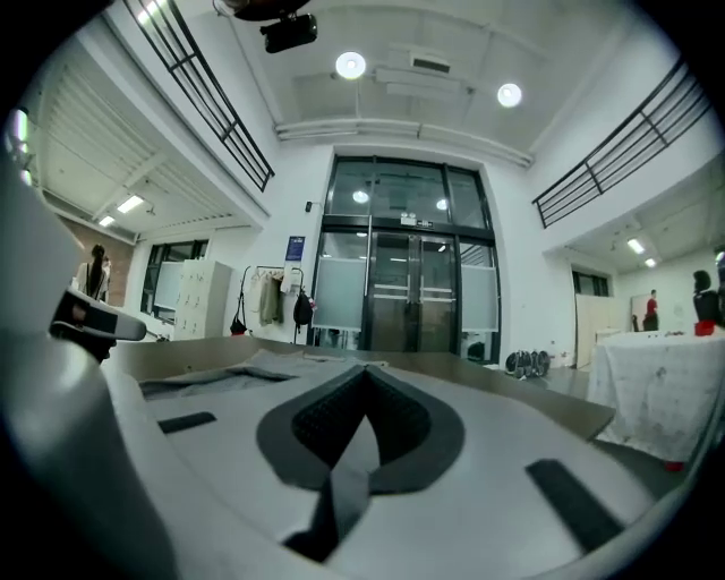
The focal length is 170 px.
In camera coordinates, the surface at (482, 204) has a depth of 10ft.
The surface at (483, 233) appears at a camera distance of 9ft.
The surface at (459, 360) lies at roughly 2ft from the camera.
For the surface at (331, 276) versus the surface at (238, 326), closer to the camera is the surface at (238, 326).
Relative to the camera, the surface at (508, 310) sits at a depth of 8ft.
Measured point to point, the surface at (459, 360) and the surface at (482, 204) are 13ft apart.
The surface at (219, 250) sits 9ft from the camera.
